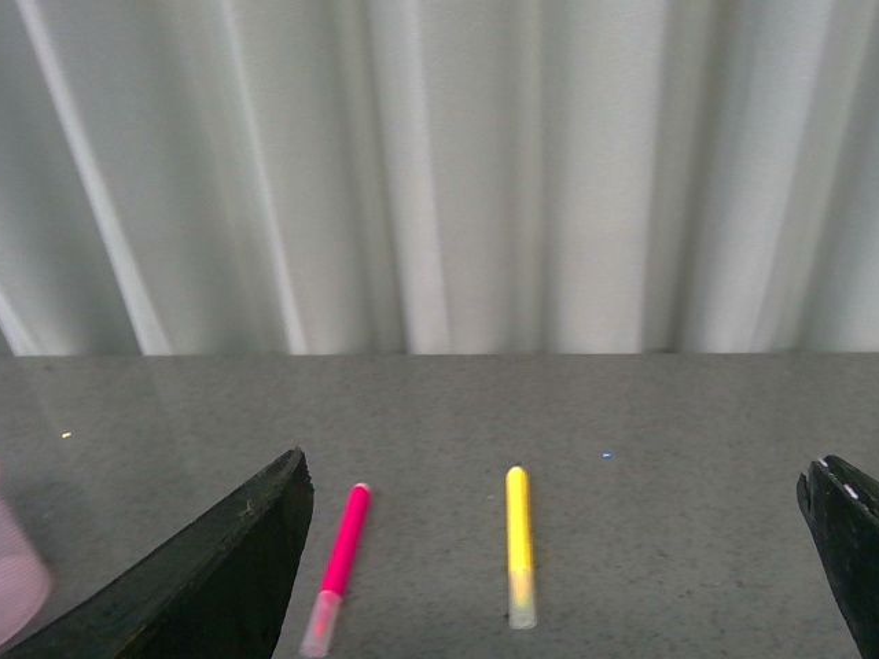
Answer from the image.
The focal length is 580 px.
- the pink pen vertical offset from gripper line, end-effector frame: 25.1 centimetres down
- the pink pen L/R of the fingertips: left
- the pink pen forward separation from fingertips along the gripper's axis: 15.0 centimetres
